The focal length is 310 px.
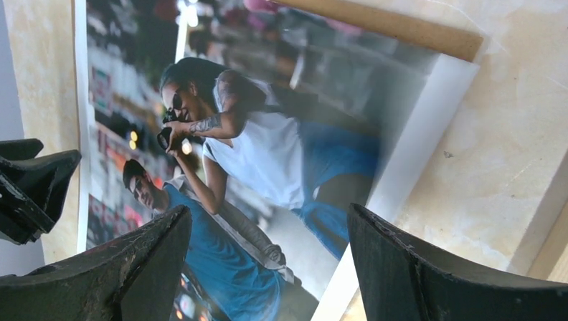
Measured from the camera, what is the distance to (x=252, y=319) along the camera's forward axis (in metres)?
0.25

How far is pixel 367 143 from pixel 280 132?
0.178ft

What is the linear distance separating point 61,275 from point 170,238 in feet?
0.17

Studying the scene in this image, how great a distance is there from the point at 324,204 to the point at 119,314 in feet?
0.43

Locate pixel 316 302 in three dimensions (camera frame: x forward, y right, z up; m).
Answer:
(0.212, 0.022, -0.098)

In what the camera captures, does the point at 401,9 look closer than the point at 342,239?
Yes

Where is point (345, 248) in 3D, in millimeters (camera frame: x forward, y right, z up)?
(191, 38, -54)

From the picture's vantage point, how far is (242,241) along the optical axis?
234 mm

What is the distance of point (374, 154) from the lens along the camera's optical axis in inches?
6.65

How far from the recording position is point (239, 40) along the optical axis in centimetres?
19.4

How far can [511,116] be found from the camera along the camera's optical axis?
0.14 meters

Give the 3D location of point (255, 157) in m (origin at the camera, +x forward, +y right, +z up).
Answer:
(0.209, -0.019, 0.002)

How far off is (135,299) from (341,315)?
0.512ft

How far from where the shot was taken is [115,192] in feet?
1.00

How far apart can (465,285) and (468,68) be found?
0.11 meters

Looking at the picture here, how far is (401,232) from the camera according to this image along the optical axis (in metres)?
0.11

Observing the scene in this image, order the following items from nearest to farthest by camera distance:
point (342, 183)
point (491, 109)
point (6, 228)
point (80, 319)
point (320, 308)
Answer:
point (80, 319)
point (491, 109)
point (342, 183)
point (320, 308)
point (6, 228)

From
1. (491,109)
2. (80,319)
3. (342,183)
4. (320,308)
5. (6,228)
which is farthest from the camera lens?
(6,228)

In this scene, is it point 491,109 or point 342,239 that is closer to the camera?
point 491,109

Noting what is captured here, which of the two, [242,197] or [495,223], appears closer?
[495,223]

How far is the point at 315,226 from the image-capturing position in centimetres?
19.8

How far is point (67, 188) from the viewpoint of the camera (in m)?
0.29

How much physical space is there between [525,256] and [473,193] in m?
0.04
